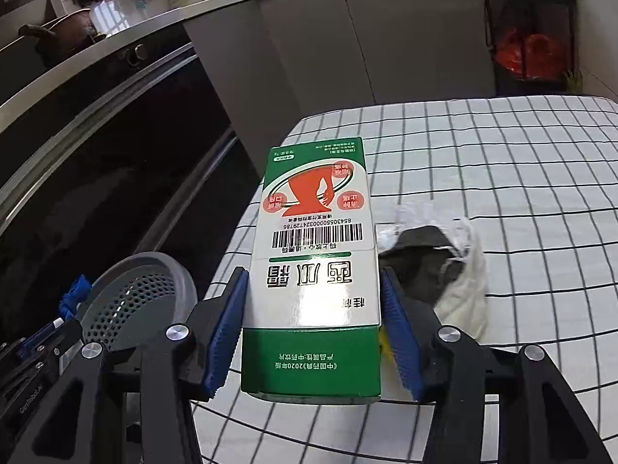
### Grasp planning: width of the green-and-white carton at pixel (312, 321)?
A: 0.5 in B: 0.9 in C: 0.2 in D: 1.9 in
D: 1.9 in

